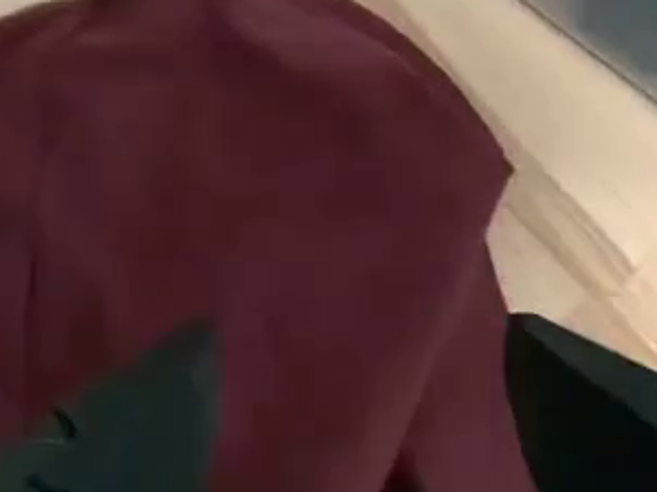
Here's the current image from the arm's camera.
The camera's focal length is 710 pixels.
Q: Along the viewing direction, how far away is pixel (324, 117)? (Unit: millimetres) No need to be exact.
A: 180 mm.
Q: Nearer to camera: pixel (497, 56), or pixel (207, 345)?
A: Pixel (207, 345).
Q: Answer this for the image: pixel (550, 225) closer to the camera than pixel (379, 455)?
A: No.
Q: Need depth of the maroon cloth at pixel (207, 214) from the camera. (Unit: millimetres) No need to be exact.
A: 180 mm.
Q: Depth estimate for pixel (108, 475), please. (Unit: millimetres) No need to be exact.
A: 62 mm.
Q: Measure the maroon cloth at pixel (207, 214) to pixel (324, 117), straight line. (Unit: millimetres) No need to be exact.
A: 38 mm.
Q: Estimate the distance from the camera to pixel (363, 143). (Unit: millimetres) No need to be exact.
A: 179 mm.
